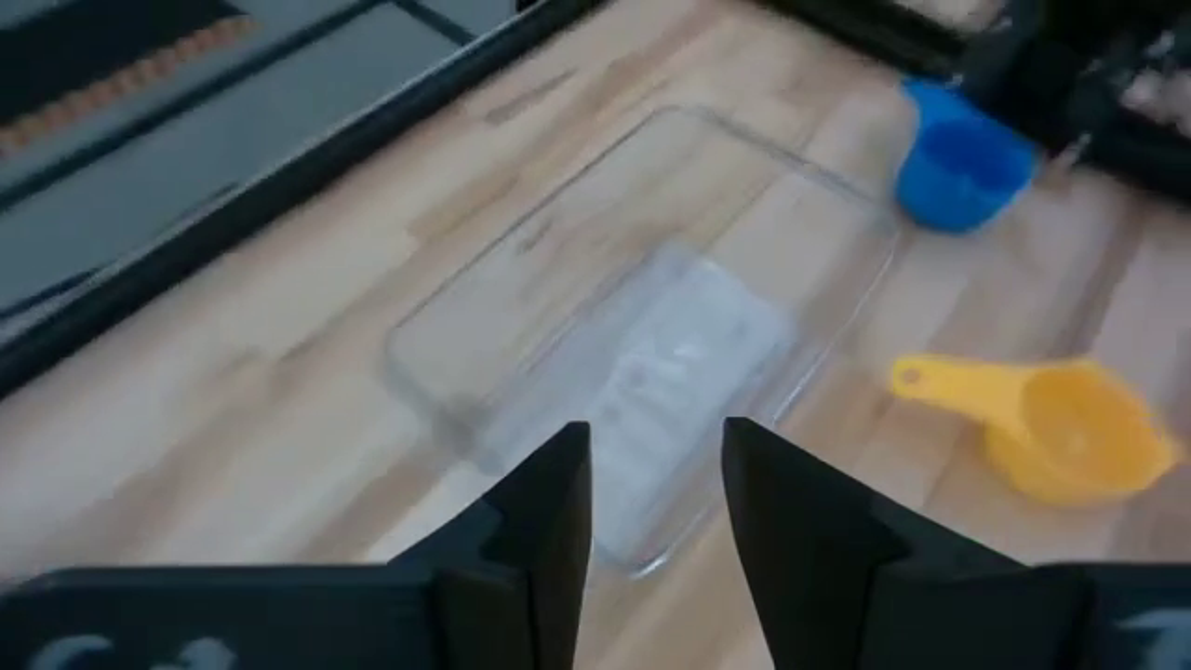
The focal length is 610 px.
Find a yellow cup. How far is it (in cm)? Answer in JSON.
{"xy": [1082, 447], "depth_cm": 35.1}
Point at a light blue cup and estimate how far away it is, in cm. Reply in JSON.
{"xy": [964, 174], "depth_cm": 45.0}
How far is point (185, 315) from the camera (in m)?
0.39
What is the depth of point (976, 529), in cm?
33.9
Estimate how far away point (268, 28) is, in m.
1.85
